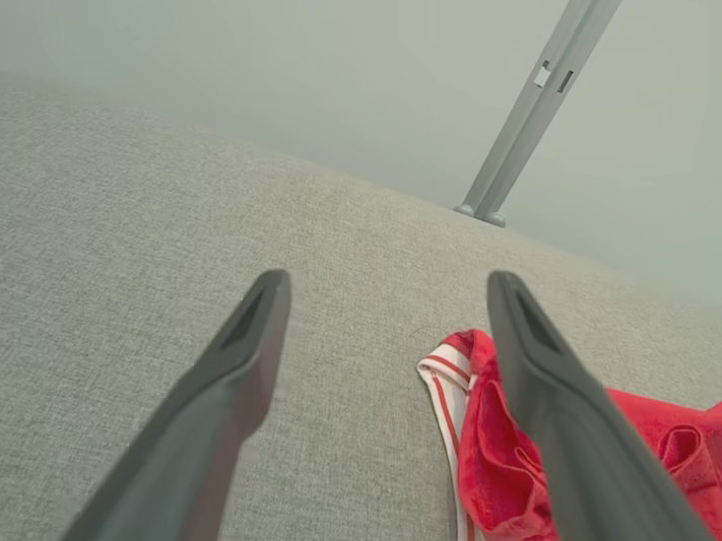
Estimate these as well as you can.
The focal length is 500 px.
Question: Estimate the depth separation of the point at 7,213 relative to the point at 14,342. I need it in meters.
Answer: My estimate is 0.056 meters.

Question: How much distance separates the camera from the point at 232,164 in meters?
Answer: Maybe 0.392 meters.

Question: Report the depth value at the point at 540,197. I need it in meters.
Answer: About 0.828 meters from the camera.

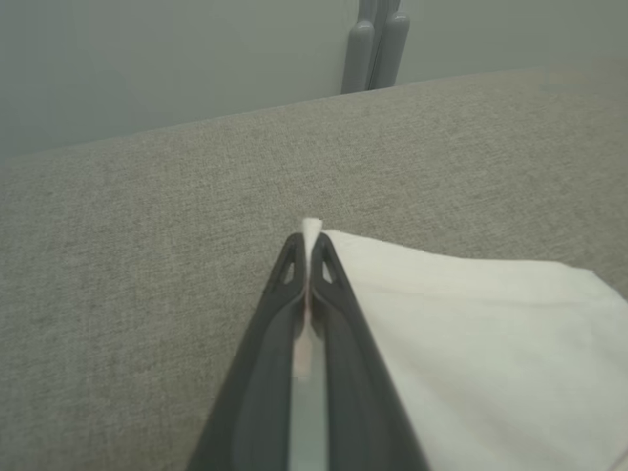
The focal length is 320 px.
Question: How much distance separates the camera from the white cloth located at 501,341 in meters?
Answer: Maybe 0.112 meters.

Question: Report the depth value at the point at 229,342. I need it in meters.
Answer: About 0.101 meters from the camera.

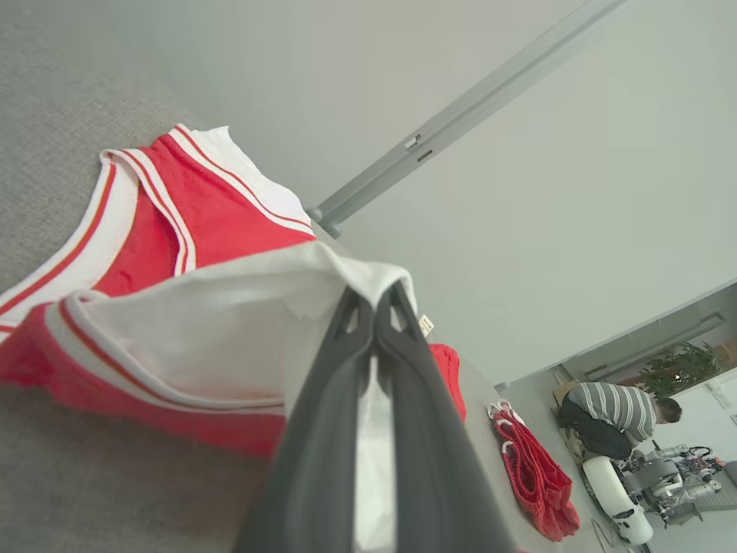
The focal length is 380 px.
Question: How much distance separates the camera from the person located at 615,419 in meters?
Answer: Maybe 2.470 meters.

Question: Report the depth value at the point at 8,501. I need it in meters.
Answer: About 0.118 meters from the camera.

